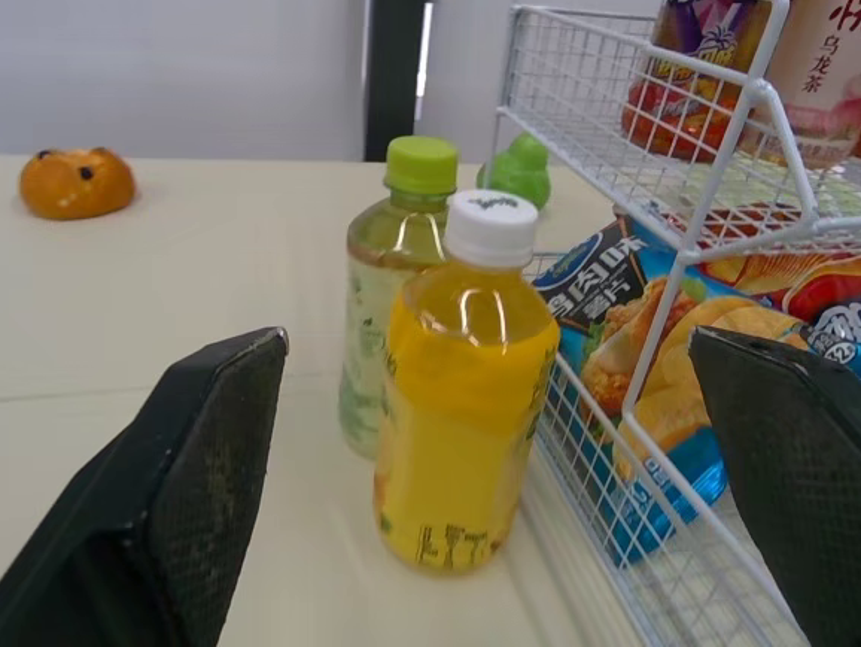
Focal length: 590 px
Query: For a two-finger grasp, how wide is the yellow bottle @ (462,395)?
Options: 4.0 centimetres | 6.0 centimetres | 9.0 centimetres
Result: 6.0 centimetres
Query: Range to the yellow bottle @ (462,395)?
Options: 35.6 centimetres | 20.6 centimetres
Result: 20.6 centimetres
